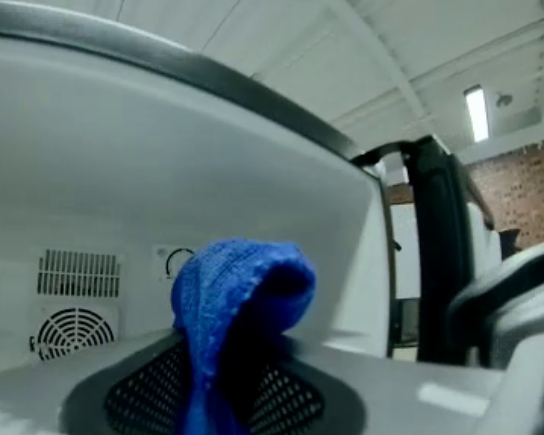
what is distance of the point at (182, 31) to the camera 4.6 feet.
Need the closer of the point at (93, 288) and the point at (399, 214) to the camera. The point at (93, 288).
Measure how far the point at (182, 31) and the point at (334, 114) are from each other. 6.4 feet.
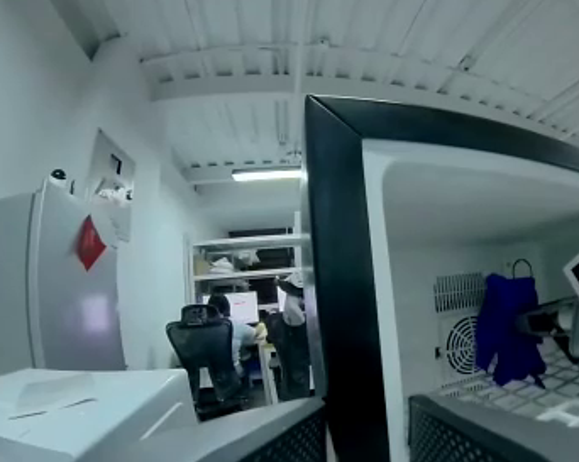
what is distance of the point at (176, 374) to the camera 1.4 feet.
Need the closer of the point at (329, 88) and the point at (508, 307) to the camera. The point at (508, 307).
Measure how far the point at (366, 55) and the point at (229, 403) are from each other. 9.9 feet.
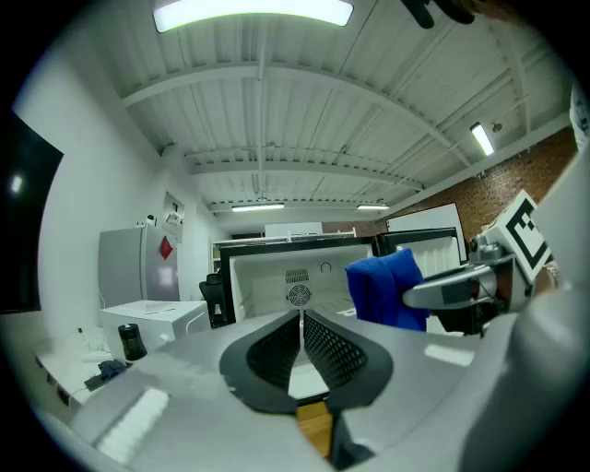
what is distance of the point at (211, 223) to the camera 11.0 feet.
Need the closer of the point at (292, 132) and the point at (371, 189) to the camera. The point at (292, 132).
Measure how far the point at (346, 182) and the point at (422, 166) are from each other. 6.1 feet.
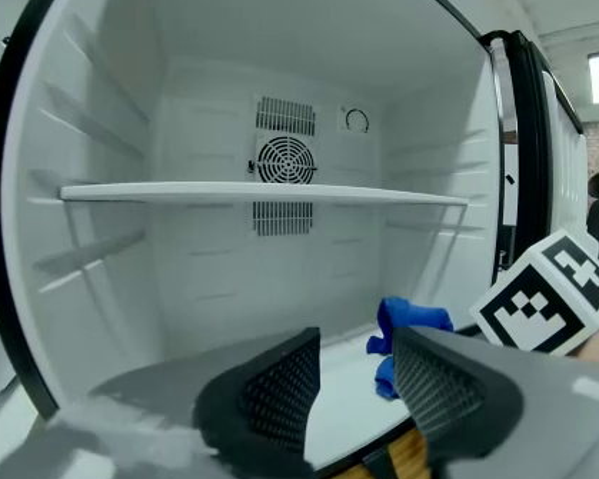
what is distance of the point at (176, 140) to the camera 0.8 feet.
Need the closer of the point at (273, 395) and the point at (353, 173) to the camera. The point at (273, 395).
Measure how far the point at (459, 318) and the point at (273, 395) are from each other. 0.9 feet.
